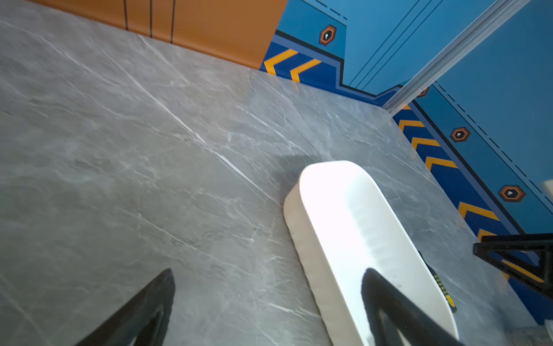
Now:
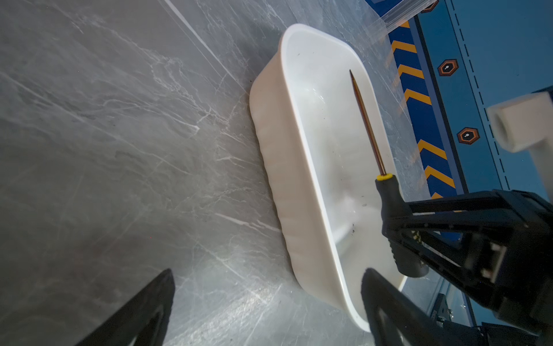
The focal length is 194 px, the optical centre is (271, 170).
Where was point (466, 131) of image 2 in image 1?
[507, 189]
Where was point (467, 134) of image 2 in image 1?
[509, 192]
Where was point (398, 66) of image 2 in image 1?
[411, 139]
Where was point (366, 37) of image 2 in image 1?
[371, 130]
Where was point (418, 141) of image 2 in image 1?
[458, 205]
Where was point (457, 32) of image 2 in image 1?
[456, 106]
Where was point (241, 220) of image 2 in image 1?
[287, 308]
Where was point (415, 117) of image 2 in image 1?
[445, 181]
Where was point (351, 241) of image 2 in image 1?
hidden
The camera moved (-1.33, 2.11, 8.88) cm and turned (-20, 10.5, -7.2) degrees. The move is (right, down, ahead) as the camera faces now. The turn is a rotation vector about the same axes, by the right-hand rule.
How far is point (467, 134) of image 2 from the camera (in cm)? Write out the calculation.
In image 1: (509, 192)
Lens distortion: small
Without the rotation = (509, 192) rotated by (20, -10.5, 7.2) degrees = (436, 148)
Shift in x = 436 - 467 = -31 px
Pixels from centre = 436 - 271 = 165 px
Depth = (focal length * move right - pixels from centre * move ahead) / shift = (194 * (-1.33) - 165 * 8.88) / (-31) = (-258.02 - 1465.2) / (-31) = -1723.22 / (-31) = 55.6 cm
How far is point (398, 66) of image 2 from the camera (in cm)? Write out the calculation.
In image 1: (411, 139)
Lens distortion: small, but non-square pixels can throw off triangulation
Depth by eye ~ 67.7 cm
